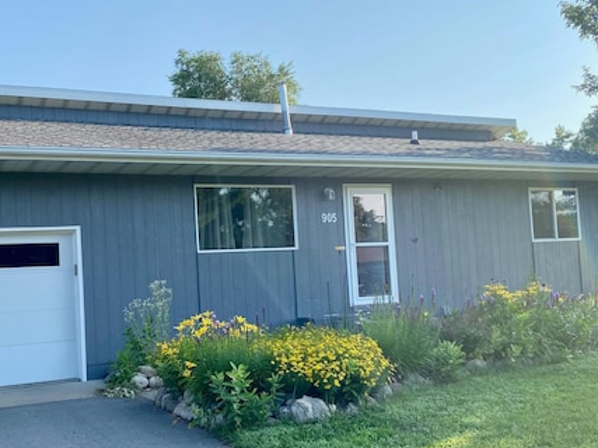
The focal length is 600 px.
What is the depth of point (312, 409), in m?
5.07
